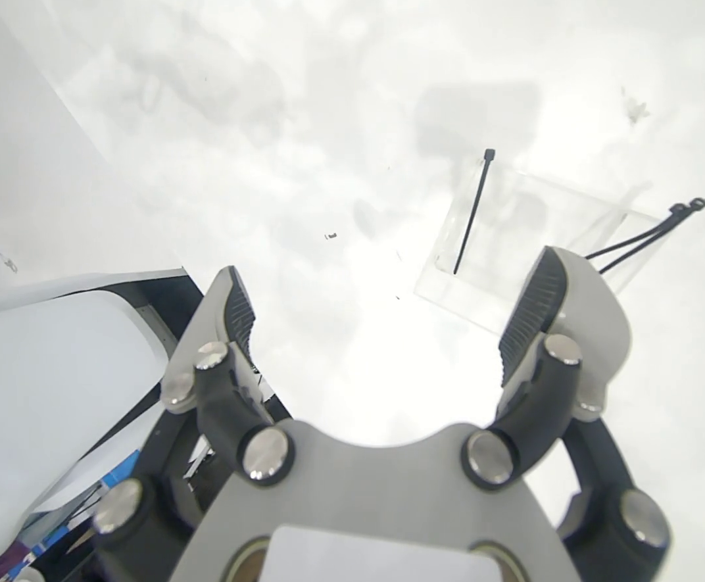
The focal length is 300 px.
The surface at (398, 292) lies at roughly 239 millimeters from the camera.
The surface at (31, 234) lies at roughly 2160 millimeters from the camera.
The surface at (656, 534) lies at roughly 57 millimeters from the camera.
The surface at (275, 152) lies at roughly 234 millimeters from the camera.
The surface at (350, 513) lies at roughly 58 millimeters from the camera.
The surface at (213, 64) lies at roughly 223 millimeters from the camera.
